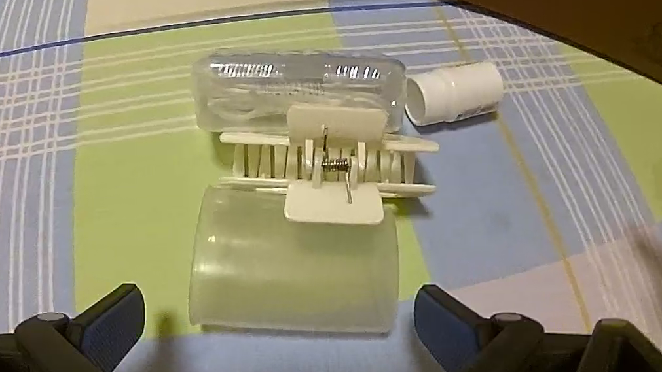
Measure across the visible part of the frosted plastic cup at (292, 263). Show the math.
Real size ≈ 7.3 cm
Opposite edges: (193, 255), (398, 273)
Apparent size = √((398 − 193)² + (273 − 255)²) = 206 px
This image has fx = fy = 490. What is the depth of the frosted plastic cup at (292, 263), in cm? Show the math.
Depth = focal length × real size ÷ apparent size = 490 × 7.3 ÷ 206 = 17.4 cm
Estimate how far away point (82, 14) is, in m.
0.265
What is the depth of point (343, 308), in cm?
16.9
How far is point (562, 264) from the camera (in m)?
0.197
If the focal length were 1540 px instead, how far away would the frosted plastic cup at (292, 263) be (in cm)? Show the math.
Depth = focal length × real size ÷ apparent size = 1540 × 7.3 ÷ 206 = 54.6 cm
